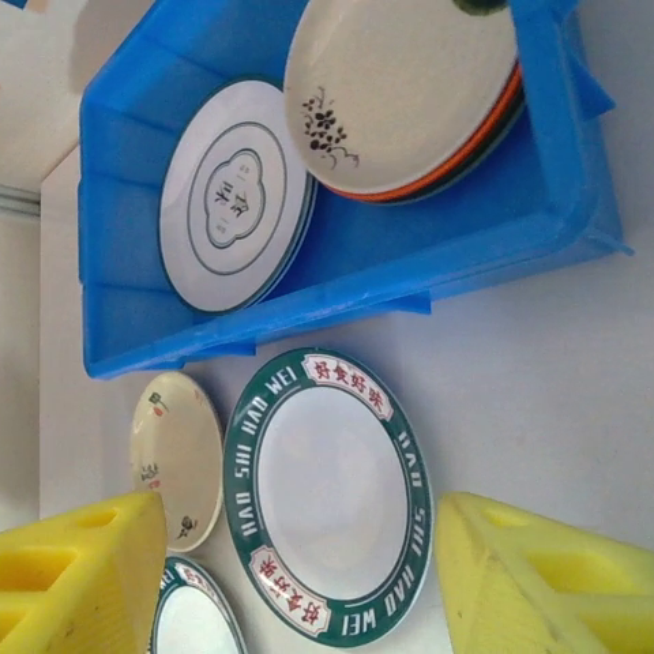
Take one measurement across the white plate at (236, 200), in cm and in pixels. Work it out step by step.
Physical size ≈ 17.2 cm
Edge pixels: (199, 310), (274, 86)
Size in the image = √((274 − 199)² + (310 − 86)²) = 236 px
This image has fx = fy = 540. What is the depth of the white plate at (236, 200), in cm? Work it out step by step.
Depth = focal length × physical size ÷ size in the image = 540 × 17.2 ÷ 236 = 39.4 cm
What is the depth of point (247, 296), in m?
0.380
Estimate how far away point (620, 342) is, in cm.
23.2
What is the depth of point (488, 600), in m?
0.070
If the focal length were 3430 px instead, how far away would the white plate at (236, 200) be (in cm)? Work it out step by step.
Depth = focal length × physical size ÷ size in the image = 3430 × 17.2 ÷ 236 = 250.0 cm
